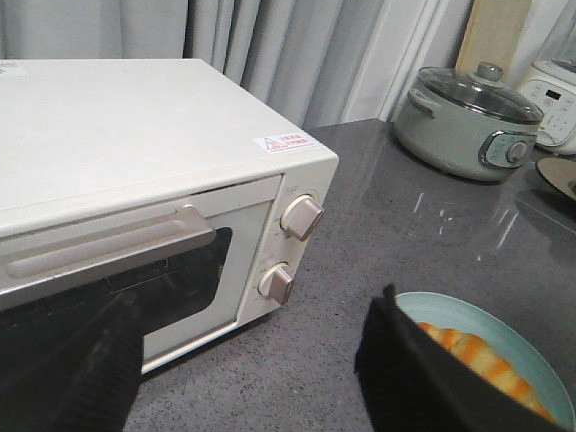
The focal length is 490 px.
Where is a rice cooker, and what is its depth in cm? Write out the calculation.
Position in the image: (470, 125)
Endpoints: (409, 90), (532, 147)
Apparent size = √((532 - 409)² + (147 - 90)²) = 136 px
Real size ≈ 23.9 cm
Depth = focal length · real size / apparent size = 490 · 23.9 / 136 = 86.1 cm
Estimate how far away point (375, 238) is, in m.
0.665
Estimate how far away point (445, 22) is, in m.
1.093
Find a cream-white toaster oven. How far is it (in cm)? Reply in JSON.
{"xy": [94, 177], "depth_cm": 29.4}
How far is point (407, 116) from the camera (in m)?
0.965
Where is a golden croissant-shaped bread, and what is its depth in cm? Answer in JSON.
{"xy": [468, 347], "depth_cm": 47.2}
